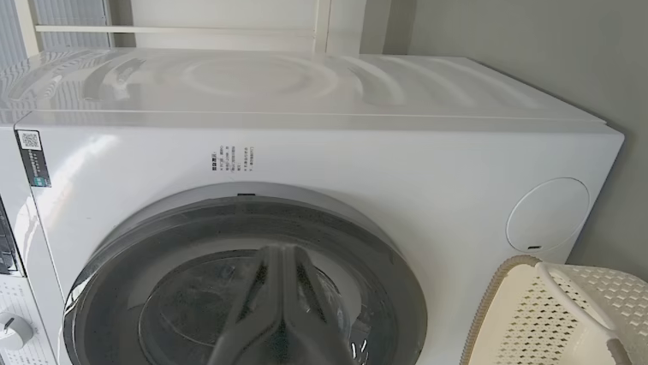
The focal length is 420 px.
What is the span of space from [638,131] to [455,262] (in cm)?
24.2

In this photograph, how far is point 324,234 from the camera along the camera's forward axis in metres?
0.427

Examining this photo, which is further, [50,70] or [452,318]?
[452,318]

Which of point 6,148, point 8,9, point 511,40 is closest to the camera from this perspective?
point 6,148

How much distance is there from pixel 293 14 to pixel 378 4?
0.222 m

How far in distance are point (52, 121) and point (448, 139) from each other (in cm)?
40.1

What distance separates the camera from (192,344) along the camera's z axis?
594 mm

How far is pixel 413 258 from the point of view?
539 millimetres

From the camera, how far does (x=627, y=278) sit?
0.439 metres

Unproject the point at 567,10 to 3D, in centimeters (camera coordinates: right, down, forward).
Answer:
(32.1, -22.8, 59.9)

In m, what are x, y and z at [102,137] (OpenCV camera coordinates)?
(-0.215, -0.044, 0.387)

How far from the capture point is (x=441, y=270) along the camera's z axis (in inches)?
21.87

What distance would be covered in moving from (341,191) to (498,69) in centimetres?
44.4

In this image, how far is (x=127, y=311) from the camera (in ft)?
1.572

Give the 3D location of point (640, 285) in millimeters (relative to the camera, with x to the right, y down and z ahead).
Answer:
(297, 98, 429)

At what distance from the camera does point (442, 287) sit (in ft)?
1.873

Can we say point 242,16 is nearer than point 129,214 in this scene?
No

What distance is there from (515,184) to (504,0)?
1.284 feet

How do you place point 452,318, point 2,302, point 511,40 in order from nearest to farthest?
point 2,302, point 452,318, point 511,40

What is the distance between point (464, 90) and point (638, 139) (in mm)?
191

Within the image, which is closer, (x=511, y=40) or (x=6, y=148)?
(x=6, y=148)

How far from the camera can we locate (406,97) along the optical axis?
0.526 meters

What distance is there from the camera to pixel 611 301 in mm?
397
